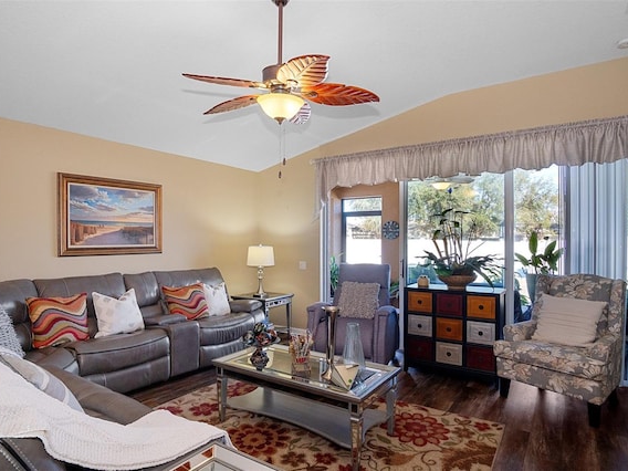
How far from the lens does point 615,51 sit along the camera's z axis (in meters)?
3.33

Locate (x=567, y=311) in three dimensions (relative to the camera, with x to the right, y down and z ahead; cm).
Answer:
(217, 65, 336)

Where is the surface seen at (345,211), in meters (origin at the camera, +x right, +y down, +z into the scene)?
(0.50, -0.38, 6.31)

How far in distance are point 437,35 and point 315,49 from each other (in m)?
0.95

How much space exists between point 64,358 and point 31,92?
6.97 ft

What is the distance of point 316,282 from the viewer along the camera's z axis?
211 inches

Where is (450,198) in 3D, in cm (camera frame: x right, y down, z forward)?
(155, -42, 448)

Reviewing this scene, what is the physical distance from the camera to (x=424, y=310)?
4101mm

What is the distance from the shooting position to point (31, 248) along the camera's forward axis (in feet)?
12.0

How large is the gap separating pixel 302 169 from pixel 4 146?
3206 millimetres

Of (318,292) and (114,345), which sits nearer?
(114,345)

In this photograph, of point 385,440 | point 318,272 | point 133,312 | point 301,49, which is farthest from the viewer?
point 318,272

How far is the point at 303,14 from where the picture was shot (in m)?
2.71

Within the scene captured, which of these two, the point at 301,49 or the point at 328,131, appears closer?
the point at 301,49

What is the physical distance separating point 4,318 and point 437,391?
138 inches

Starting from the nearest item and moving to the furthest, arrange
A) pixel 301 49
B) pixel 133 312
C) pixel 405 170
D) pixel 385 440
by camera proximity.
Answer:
1. pixel 385 440
2. pixel 301 49
3. pixel 133 312
4. pixel 405 170

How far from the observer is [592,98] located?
140 inches

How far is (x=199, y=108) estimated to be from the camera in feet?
13.1

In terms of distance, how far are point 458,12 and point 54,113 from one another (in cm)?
344

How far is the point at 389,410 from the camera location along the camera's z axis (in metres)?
2.71

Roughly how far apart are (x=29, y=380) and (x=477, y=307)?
3.52 m

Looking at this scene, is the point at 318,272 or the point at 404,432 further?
the point at 318,272

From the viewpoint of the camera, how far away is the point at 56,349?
10.1ft
